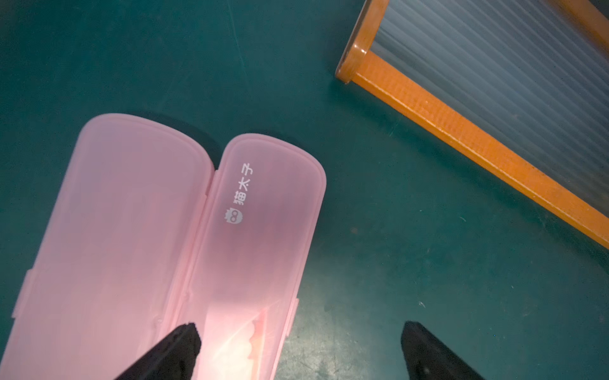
nearer the camera? the spot at (246,180) or the mat near (395,197) The spot at (246,180).
Under 31cm from the camera, the spot at (54,282)? Yes or no? Yes.
Please tell me the depth of the spot at (148,22) as seen from the camera. (Unit: centimeters) 14.2cm.
Say the depth of the spot at (520,12). (Unit: centimeters) 19.0cm.
Measure the straight-line distance from the spot at (520,12) to the mat near (395,197). (Unit: centimeters) 19.4cm.
Checking: how far is the spot at (423,25) from my camera right now? (Unit: centimeters) 17.1cm.
How far does the spot at (446,73) lie from the point of view of this shot? (Unit: centimeters) 17.4cm.
